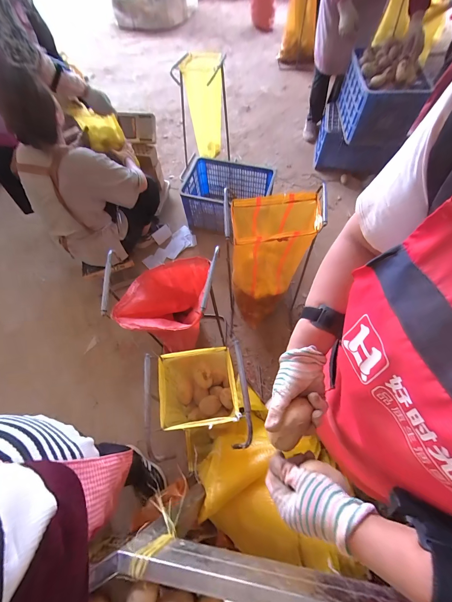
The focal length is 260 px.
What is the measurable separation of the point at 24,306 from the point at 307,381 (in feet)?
5.626

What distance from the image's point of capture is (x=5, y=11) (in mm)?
848

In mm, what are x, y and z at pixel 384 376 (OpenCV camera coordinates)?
(157, 75, 254)

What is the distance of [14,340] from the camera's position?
1.448m

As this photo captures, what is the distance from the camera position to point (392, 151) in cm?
166.3

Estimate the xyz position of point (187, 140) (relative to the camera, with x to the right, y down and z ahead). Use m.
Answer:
(-0.276, -1.150, 1.830)

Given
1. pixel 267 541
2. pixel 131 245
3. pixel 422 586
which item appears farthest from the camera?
pixel 131 245

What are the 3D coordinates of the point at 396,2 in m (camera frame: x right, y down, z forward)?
(1.041, -1.822, 1.562)

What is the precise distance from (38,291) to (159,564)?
5.007 feet

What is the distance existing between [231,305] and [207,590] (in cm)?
113.0

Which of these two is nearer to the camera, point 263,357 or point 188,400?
point 188,400

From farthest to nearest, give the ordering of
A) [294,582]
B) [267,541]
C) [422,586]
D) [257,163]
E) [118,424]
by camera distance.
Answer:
[257,163], [118,424], [267,541], [294,582], [422,586]

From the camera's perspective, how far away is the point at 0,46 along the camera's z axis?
0.878 meters

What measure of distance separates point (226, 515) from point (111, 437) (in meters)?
0.627

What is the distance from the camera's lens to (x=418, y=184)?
24.7cm

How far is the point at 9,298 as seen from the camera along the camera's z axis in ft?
5.301

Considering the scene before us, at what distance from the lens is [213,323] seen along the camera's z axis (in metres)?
1.390

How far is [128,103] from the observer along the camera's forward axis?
204.7cm

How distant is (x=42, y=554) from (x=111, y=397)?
1164 mm

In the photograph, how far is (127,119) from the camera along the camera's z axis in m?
1.292

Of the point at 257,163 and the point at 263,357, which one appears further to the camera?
the point at 257,163

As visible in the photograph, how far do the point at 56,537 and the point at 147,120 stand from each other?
1.647 m

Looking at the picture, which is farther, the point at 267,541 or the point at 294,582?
the point at 267,541
